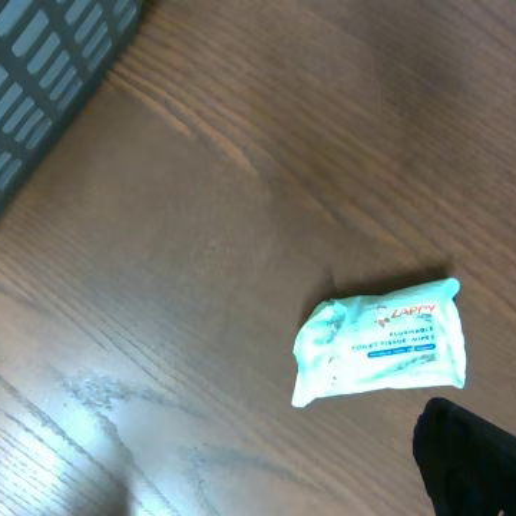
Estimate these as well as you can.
Quick check: width of the packet at x=377, y=341?
A) 6.6 cm B) 2.3 cm C) 4.0 cm
=> A) 6.6 cm
how long is the packet at x=377, y=341
A) 43.9 cm B) 22.8 cm C) 11.9 cm D) 6.2 cm
=> C) 11.9 cm
Tell me the distance from the viewpoint to the packet at x=377, y=341.
A) 17.3 cm B) 33.8 cm
=> B) 33.8 cm
